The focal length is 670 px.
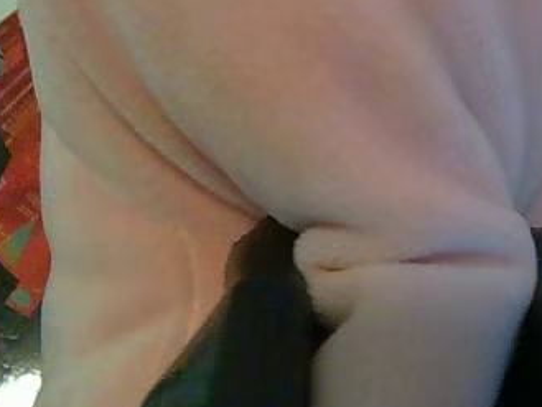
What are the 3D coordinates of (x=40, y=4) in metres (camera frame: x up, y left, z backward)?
(0.025, 0.028, -0.086)

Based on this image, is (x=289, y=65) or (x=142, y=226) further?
(x=142, y=226)

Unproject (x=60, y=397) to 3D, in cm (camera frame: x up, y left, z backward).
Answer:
(-3.1, 3.4, -11.3)

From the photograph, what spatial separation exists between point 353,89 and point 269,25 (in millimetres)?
11

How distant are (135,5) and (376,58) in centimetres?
2.8

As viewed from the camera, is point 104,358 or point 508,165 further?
point 104,358

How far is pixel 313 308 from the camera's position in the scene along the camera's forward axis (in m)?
0.068

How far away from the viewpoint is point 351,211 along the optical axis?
68mm

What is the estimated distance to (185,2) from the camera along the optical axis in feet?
0.235

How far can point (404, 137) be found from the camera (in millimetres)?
68

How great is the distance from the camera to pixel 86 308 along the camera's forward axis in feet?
0.374

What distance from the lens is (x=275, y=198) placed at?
0.076m

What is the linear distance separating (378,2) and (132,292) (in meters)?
0.062

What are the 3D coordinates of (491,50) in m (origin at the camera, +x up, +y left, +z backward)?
(0.017, -0.024, -0.071)

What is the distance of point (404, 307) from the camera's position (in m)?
0.063

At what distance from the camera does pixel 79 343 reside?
0.115 meters

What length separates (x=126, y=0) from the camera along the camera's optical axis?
0.249 feet

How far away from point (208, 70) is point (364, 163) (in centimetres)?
2.0

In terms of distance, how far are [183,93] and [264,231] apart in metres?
0.018

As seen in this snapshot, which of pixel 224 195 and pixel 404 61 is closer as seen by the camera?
pixel 404 61
